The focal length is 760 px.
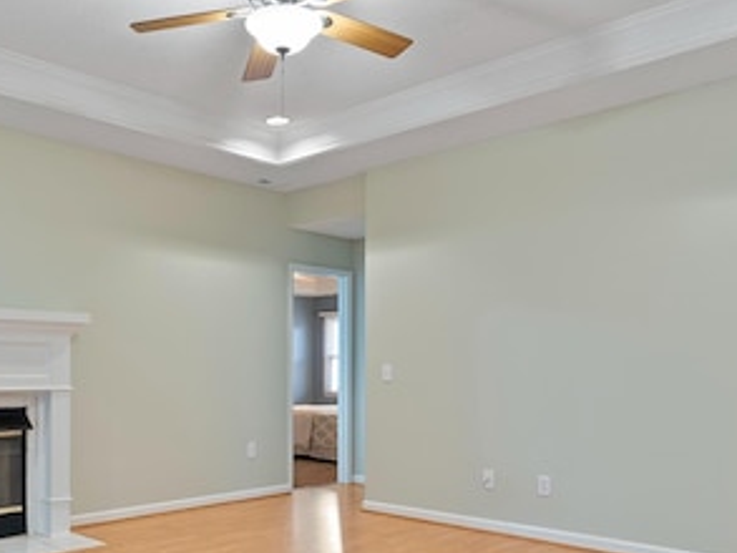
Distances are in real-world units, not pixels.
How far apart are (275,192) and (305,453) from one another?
11.6ft

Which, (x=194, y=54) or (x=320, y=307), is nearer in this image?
(x=194, y=54)

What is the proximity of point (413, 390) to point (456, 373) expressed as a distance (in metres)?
0.40

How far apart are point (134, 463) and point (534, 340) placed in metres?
3.08

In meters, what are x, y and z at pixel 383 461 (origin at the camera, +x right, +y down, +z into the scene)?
(0.10, 1.50, 6.04)

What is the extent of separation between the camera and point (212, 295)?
638cm

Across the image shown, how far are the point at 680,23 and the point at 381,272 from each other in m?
2.71

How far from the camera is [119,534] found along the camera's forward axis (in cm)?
493

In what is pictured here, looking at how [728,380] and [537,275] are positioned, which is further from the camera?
[537,275]

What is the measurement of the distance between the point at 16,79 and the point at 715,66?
13.0ft

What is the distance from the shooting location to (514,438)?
5393mm

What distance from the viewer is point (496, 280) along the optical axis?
564 centimetres

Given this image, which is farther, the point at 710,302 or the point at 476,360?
the point at 476,360

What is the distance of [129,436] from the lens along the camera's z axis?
556 cm

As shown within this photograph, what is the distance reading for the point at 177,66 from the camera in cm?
468

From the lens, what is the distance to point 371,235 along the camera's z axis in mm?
6372

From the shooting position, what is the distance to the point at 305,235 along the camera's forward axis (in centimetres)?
744

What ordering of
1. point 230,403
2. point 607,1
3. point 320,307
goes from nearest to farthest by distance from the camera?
point 607,1 < point 230,403 < point 320,307

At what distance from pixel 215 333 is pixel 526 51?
3.21m

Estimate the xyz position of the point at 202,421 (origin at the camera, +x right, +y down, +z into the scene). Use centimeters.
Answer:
(-140, 122, 614)

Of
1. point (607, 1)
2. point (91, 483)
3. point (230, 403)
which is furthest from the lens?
point (230, 403)

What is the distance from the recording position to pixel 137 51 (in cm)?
445

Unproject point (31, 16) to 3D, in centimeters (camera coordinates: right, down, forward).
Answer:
(-177, -135, 393)
